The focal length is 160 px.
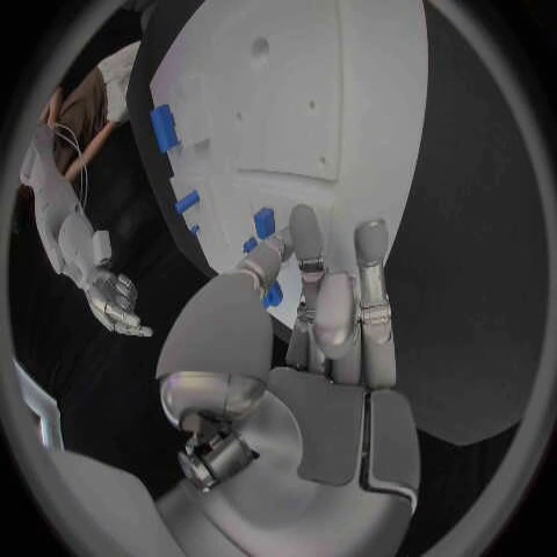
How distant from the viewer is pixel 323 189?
113 mm

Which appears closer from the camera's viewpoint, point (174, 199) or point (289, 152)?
point (289, 152)

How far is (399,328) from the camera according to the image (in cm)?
14.3

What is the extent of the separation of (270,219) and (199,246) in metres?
0.351

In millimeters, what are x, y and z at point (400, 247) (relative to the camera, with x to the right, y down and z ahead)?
(94, -19, 101)

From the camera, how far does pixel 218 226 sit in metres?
0.237

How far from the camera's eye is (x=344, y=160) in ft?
0.296

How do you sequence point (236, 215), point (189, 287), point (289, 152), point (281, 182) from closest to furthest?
point (289, 152) → point (281, 182) → point (236, 215) → point (189, 287)

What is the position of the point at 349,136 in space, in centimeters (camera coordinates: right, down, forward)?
(4.4, -7.2, 7.9)

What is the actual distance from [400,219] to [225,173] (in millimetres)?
183

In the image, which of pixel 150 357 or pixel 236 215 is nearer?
pixel 236 215

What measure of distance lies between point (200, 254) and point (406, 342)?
51.7cm

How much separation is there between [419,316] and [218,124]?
0.852ft

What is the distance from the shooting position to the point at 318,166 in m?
0.097

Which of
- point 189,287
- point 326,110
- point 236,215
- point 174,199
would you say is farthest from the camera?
point 189,287

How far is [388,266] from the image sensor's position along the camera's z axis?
117 mm

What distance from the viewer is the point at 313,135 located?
0.086 meters

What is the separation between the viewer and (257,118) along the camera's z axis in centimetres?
10.0

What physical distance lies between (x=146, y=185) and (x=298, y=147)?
1.343m

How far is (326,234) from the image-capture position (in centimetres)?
12.6

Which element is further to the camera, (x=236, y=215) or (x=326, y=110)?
(x=236, y=215)

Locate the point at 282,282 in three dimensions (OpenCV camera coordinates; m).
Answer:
(0.003, 0.004, 0.224)

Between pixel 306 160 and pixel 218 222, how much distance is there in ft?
0.586
